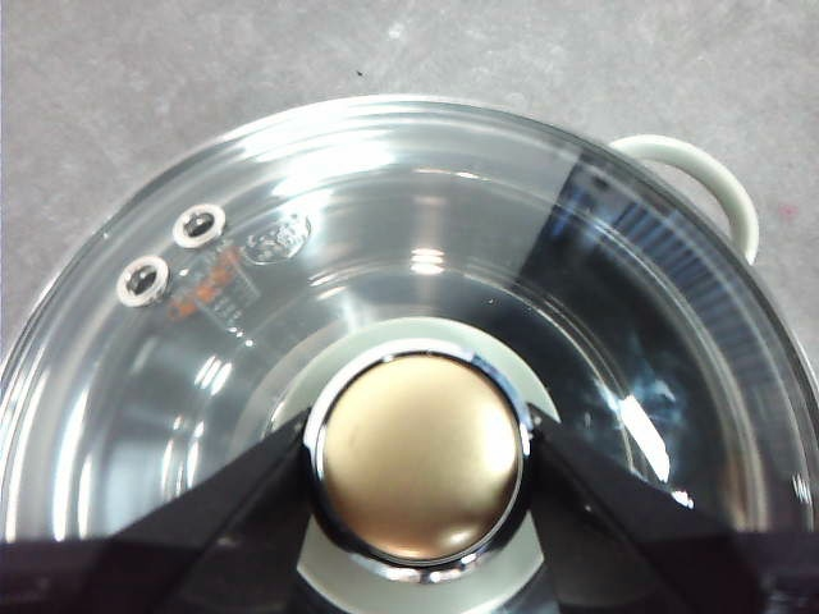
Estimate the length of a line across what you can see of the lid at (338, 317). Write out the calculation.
Physical size: about 22.5 cm
Endpoints: (30, 322), (775, 310)
Size in the image = sqrt((775 - 30)^2 + (322 - 310)^2) = 745 px
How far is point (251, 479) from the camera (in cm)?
10.7
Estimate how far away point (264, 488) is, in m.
0.106
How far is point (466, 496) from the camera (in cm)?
11.5
